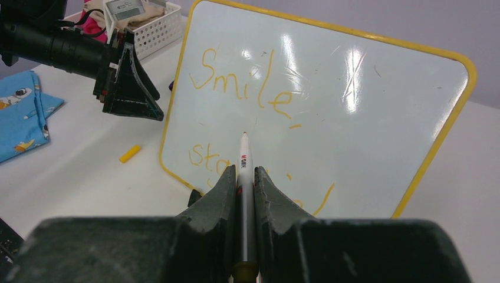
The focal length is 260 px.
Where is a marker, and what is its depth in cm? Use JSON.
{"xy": [245, 266], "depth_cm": 8.2}
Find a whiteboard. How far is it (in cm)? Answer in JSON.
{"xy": [344, 97], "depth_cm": 28.3}
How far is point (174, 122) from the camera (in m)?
0.410
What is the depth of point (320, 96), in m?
0.296
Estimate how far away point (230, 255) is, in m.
0.088
